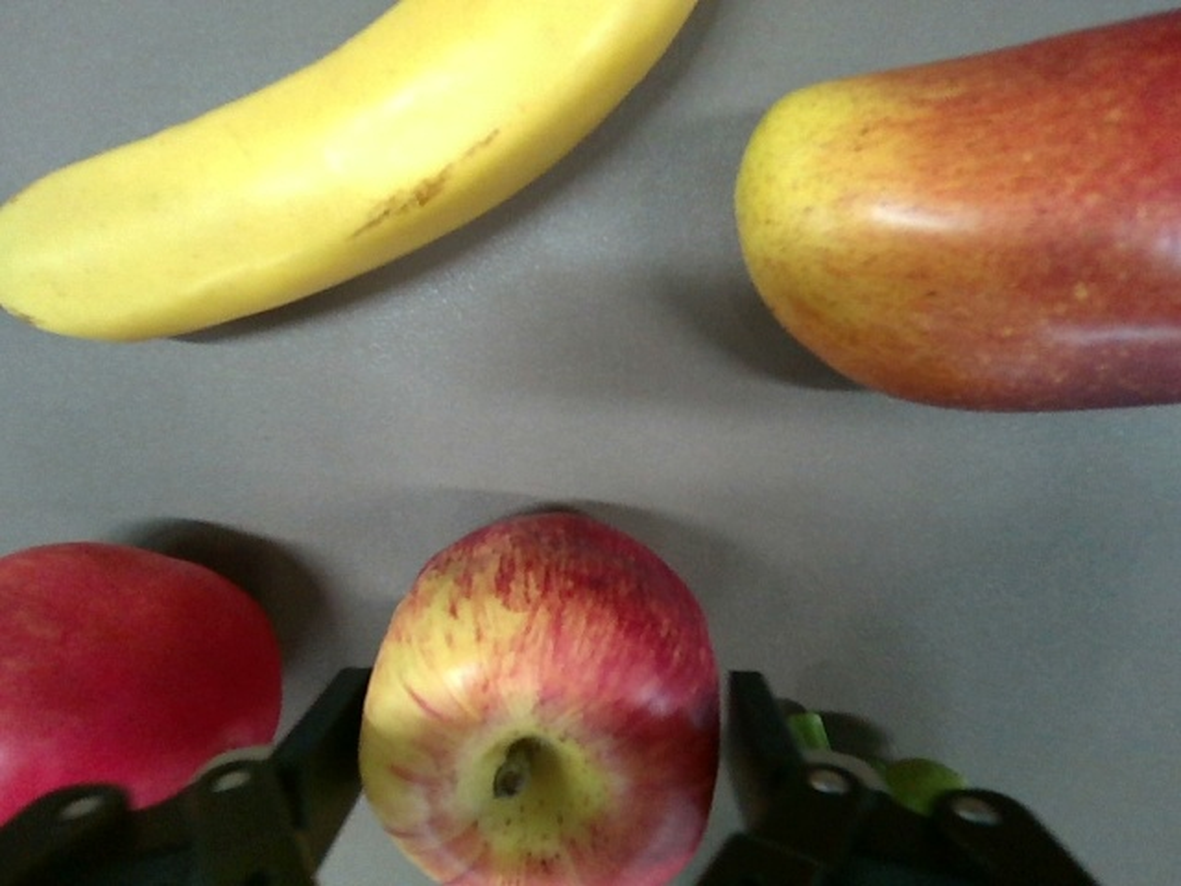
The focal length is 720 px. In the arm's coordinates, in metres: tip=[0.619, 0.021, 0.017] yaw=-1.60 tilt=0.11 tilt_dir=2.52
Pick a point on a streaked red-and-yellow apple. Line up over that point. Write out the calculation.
Streaked red-and-yellow apple: pixel (541, 700)
Going straight down, the gripper lands at: (551, 721)
Error right in the picture: about 0.004 m
Error up in the picture: about 0.028 m
Picture right, in the arm's axes = (cos(yaw), sin(yaw)) = (cos(-1.60), sin(-1.60)) = (-0.029, -1.000)
Picture up, in the arm's axes = (-sin(yaw), cos(yaw)) = (1.000, -0.029)
Move = error right * picture right + error up * picture up = 0.004 * (-0.029, -1.000) + 0.028 * (1.000, -0.029) = (0.028, -0.005) m
Goal = tip + move = (0.619, 0.021) + (0.028, -0.005) = (0.647, 0.016) m
Distance to move = sqrt(0.028^2 + (-0.005)^2) = 0.028 m
Lined up to begin with (within 0.02 m)? 0.028 >= 0.02, so no
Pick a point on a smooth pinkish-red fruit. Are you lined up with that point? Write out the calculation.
Smooth pinkish-red fruit: pixel (113, 674)
Going straight down, the gripper lands at: (551, 721)
Error right in the picture: about -0.078 m
Error up in the picture: about 0.027 m
Picture right, in the arm's axes = (cos(yaw), sin(yaw)) = (cos(-1.60), sin(-1.60)) = (-0.029, -1.000)
Picture up, in the arm's axes = (-sin(yaw), cos(yaw)) = (1.000, -0.029)
Move = error right * picture right + error up * picture up = -0.078 * (-0.029, -1.000) + 0.027 * (1.000, -0.029) = (0.029, 0.077) m
Goal = tip + move = (0.619, 0.021) + (0.029, 0.077) = (0.648, 0.098) m
Distance to move = sqrt(0.029^2 + 0.077^2) = 0.082 m
Lined up (within 0.02 m)? 0.082 >= 0.02, so no
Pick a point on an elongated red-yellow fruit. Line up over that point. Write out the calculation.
Elongated red-yellow fruit: pixel (980, 224)
Going straight down, the gripper lands at: (551, 721)
Error right in the picture: about 0.073 m
Error up in the picture: about 0.103 m
Picture right, in the arm's axes = (cos(yaw), sin(yaw)) = (cos(-1.60), sin(-1.60)) = (-0.029, -1.000)
Picture up, in the arm's axes = (-sin(yaw), cos(yaw)) = (1.000, -0.029)
Move = error right * picture right + error up * picture up = 0.073 * (-0.029, -1.000) + 0.103 * (1.000, -0.029) = (0.101, -0.076) m
Goal = tip + move = (0.619, 0.021) + (0.101, -0.076) = (0.720, -0.055) m
Distance to move = sqrt(0.101^2 + (-0.076)^2) = 0.126 m
Lined up to begin with (within 0.02 m)? 0.126 >= 0.02, so no
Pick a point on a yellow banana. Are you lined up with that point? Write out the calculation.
Yellow banana: pixel (349, 157)
Going straight down, the gripper lands at: (551, 721)
Error right in the picture: about -0.031 m
Error up in the picture: about 0.120 m
Picture right, in the arm's axes = (cos(yaw), sin(yaw)) = (cos(-1.60), sin(-1.60)) = (-0.029, -1.000)
Picture up, in the arm's axes = (-sin(yaw), cos(yaw)) = (1.000, -0.029)
Move = error right * picture right + error up * picture up = -0.031 * (-0.029, -1.000) + 0.120 * (1.000, -0.029) = (0.121, 0.028) m
Goal = tip + move = (0.619, 0.021) + (0.121, 0.028) = (0.740, 0.049) m
Distance to move = sqrt(0.121^2 + 0.028^2) = 0.124 m
Lined up (within 0.02 m)? 0.124 >= 0.02, so no
